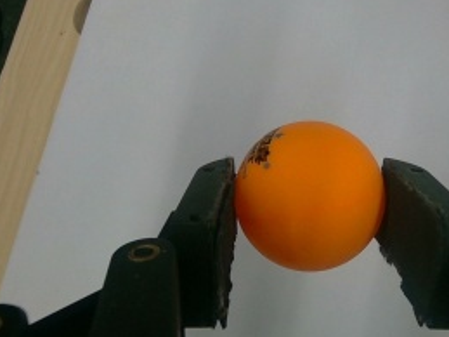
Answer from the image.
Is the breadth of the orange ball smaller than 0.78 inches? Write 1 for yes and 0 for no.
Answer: 0
